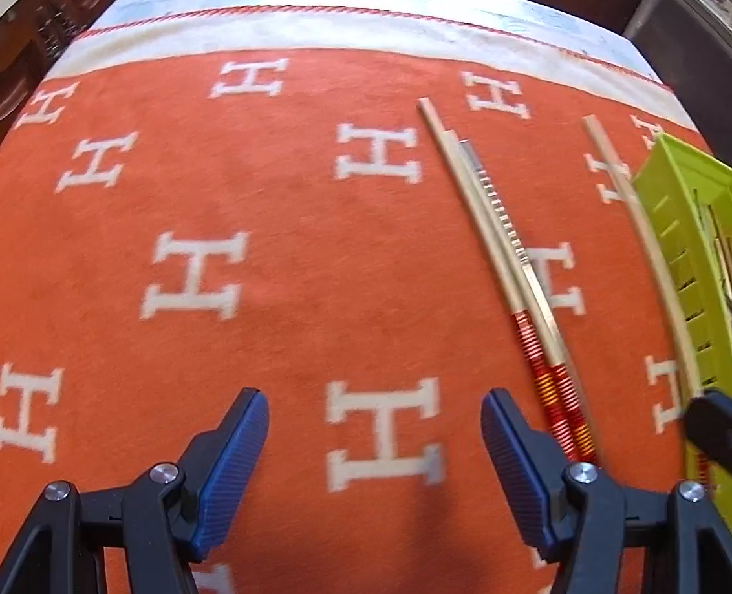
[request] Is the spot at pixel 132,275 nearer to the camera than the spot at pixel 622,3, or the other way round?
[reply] spot at pixel 132,275
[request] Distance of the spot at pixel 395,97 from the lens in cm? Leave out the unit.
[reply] 23.3
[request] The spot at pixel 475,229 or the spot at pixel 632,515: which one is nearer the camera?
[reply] spot at pixel 632,515
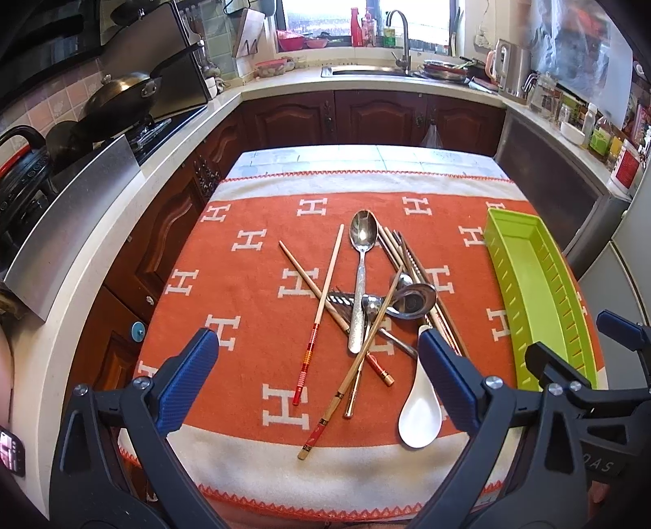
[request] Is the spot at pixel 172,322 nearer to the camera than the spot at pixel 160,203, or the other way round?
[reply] spot at pixel 172,322
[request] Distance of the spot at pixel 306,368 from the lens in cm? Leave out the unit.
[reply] 23.2
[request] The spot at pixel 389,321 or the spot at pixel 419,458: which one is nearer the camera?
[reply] spot at pixel 419,458
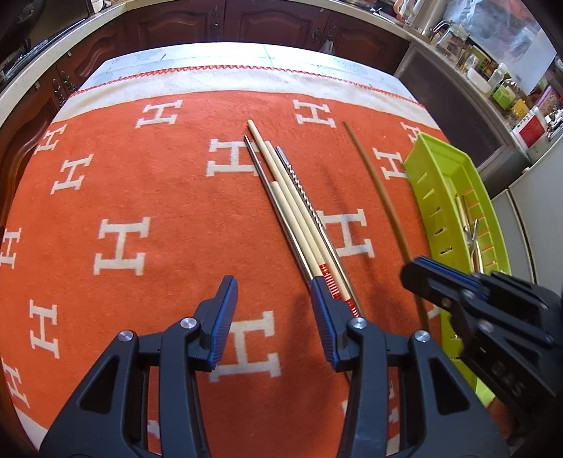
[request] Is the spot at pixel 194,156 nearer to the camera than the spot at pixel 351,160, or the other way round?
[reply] spot at pixel 194,156
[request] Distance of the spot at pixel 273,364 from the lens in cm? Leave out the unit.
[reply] 12.0
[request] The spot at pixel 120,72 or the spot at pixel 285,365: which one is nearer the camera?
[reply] spot at pixel 285,365
